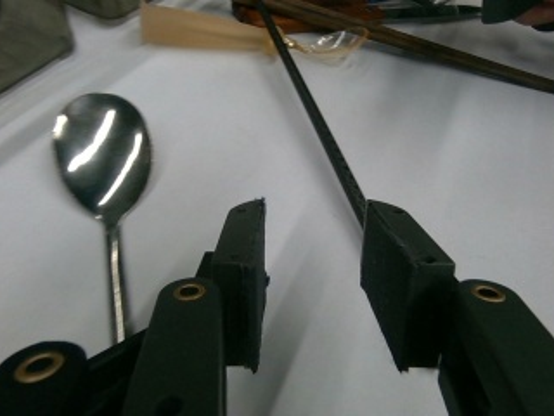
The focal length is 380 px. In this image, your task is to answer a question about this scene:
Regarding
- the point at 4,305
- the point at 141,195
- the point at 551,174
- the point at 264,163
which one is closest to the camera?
the point at 4,305

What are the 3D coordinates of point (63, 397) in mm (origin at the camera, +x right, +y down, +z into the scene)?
(-29, 26, 51)

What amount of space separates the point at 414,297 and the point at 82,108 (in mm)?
139

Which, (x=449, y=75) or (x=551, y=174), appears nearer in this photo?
(x=551, y=174)

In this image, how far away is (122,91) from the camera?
183 mm

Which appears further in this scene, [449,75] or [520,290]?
[449,75]

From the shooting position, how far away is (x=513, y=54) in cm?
26.5

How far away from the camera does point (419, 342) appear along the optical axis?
6.8 cm

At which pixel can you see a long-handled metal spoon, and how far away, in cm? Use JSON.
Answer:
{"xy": [103, 165], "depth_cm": 14.2}

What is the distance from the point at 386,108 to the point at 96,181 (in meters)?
0.152

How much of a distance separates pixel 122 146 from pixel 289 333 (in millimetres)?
94

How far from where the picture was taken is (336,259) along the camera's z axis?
15.0cm

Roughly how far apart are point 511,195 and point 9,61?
9.48 inches

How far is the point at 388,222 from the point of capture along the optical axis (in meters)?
0.080

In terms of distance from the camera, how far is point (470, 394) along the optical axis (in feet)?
0.190

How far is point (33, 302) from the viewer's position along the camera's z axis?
123 millimetres

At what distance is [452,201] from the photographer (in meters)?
0.176

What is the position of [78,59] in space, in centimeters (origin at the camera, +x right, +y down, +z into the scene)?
(-10.1, -7.5, 19.1)
